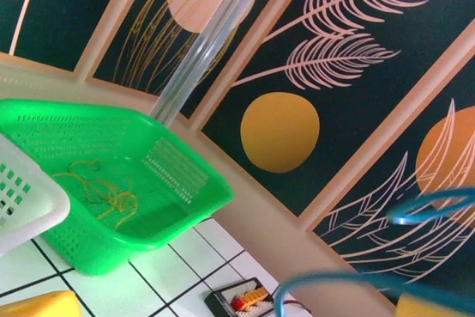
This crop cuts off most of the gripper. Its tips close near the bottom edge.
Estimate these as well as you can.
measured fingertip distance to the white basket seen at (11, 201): 12 in
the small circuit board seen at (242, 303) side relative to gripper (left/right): Right
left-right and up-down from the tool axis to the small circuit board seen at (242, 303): Right: 1 in, then down: 12 in
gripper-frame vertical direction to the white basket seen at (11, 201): Down
